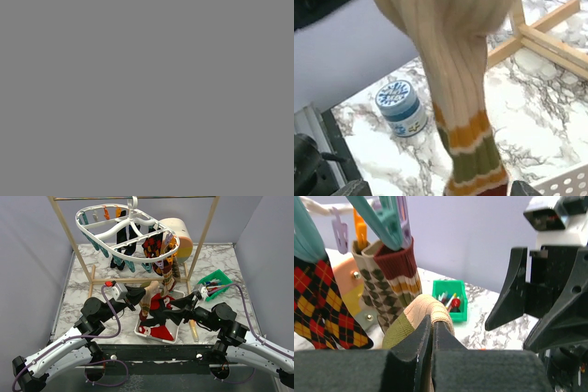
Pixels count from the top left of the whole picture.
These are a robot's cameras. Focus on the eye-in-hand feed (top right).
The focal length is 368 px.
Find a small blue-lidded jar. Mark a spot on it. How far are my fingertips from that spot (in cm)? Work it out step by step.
Where the fingertips would meet: pixel (438, 190), depth ~ 14.9 cm
Small blue-lidded jar: pixel (401, 106), depth ~ 56.7 cm
Forward = object depth - fingertip depth = 56.7 - 14.9 = 41.8 cm
Right of the fingertips ~ -7.4 cm
Down from the fingertips ~ -7.5 cm
Straight-line distance = sqrt(forward**2 + right**2 + down**2) = sqrt(41.8**2 + (-7.4)**2 + (-7.5)**2) = 43.1 cm
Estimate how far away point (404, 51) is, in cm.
80.0
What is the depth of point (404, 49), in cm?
79.8
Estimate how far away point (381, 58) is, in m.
0.787
